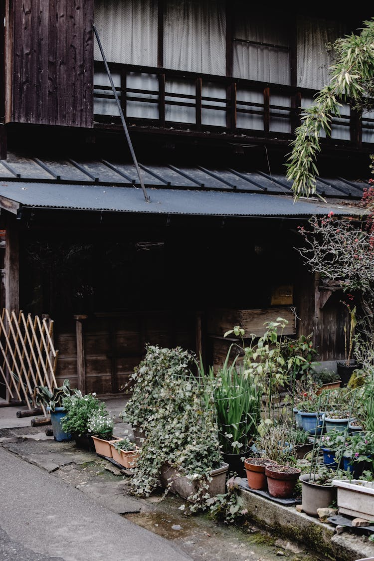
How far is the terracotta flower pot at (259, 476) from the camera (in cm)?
504.3
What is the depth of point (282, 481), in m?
4.812
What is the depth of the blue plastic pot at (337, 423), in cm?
543.0
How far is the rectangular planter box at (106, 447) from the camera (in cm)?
674.2
